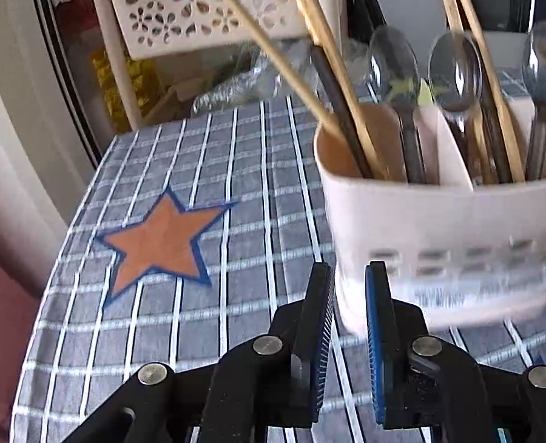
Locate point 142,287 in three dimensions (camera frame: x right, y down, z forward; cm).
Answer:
(-11.6, 5.9, 31.2)

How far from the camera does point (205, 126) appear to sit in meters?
0.510

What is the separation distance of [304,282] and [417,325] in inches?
7.71

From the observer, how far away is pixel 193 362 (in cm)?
25.1

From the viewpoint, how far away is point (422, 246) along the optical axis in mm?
171

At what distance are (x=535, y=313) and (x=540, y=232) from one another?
0.089 meters

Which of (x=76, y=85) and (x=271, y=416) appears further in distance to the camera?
(x=76, y=85)

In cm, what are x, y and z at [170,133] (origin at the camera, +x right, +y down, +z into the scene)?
(-15.1, -12.2, 51.9)

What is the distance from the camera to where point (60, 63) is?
55.0cm

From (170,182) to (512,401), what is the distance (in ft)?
1.336

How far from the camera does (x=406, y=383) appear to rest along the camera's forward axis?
73 mm

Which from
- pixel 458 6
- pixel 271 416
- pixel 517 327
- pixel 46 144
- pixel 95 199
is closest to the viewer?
pixel 271 416

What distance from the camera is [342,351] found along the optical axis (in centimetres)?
23.5

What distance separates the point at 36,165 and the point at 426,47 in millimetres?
1736

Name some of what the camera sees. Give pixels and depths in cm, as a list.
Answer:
- checked tablecloth (202, 271): 31.3 cm
- white plastic utensil holder (460, 230): 15.8 cm

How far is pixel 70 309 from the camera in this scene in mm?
309

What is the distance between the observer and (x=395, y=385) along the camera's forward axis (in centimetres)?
7.3

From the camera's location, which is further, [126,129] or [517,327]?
[126,129]
